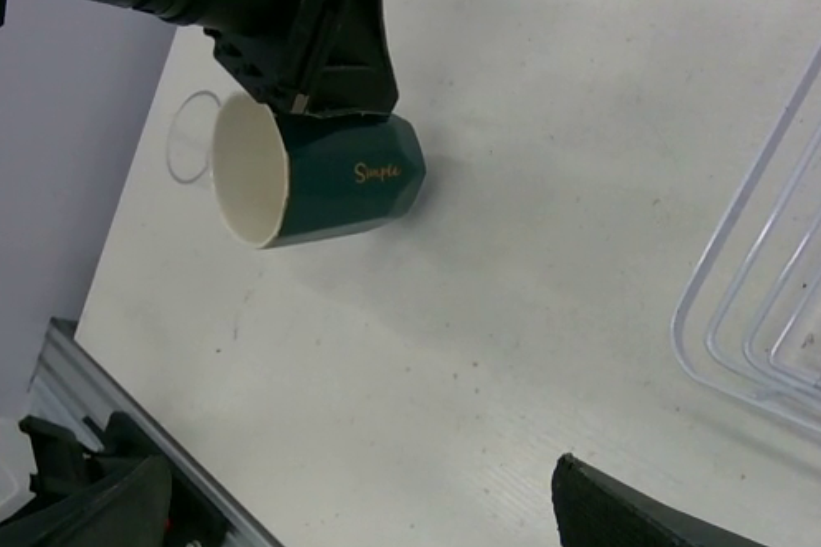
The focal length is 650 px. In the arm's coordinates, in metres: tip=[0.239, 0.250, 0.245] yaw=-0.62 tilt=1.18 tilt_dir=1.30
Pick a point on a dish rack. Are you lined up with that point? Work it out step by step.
Dish rack: pixel (775, 314)
Going straight down, the gripper lands at: (658, 468)
Error right in the picture ≈ 0.058 m
Error up in the picture ≈ 0.070 m
Picture right, in the arm's axes = (cos(yaw), sin(yaw)) = (cos(-0.62), sin(-0.62)) = (0.814, -0.581)
Picture up, in the arm's axes = (-sin(yaw), cos(yaw)) = (0.581, 0.814)
Move = error right × picture right + error up × picture up = 0.058 × (0.814, -0.581) + 0.070 × (0.581, 0.814) = (0.088, 0.023) m
Goal = tip + move = (0.239, 0.250) + (0.088, 0.023) = (0.327, 0.273) m
Length of the move = √(0.088² + 0.023²) = 0.091 m
Lined up (within 0.02 m)? 0.091 ≥ 0.02, so no
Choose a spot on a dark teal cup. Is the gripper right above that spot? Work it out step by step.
Dark teal cup: pixel (294, 177)
Going straight down, the gripper lands at: (658, 468)
Error right in the picture ≈ -0.125 m
Error up in the picture ≈ 0.146 m
Picture right, in the arm's axes = (cos(yaw), sin(yaw)) = (cos(-0.62), sin(-0.62)) = (0.814, -0.581)
Picture up, in the arm's axes = (-sin(yaw), cos(yaw)) = (0.581, 0.814)
Move = error right × picture right + error up × picture up = -0.125 × (0.814, -0.581) + 0.146 × (0.581, 0.814) = (-0.017, 0.191) m
Goal = tip + move = (0.239, 0.250) + (-0.017, 0.191) = (0.222, 0.441) m
Length of the move = √((-0.017)² + 0.191²) = 0.192 m
Lined up (within 0.02 m)? 0.192 ≥ 0.02, so no
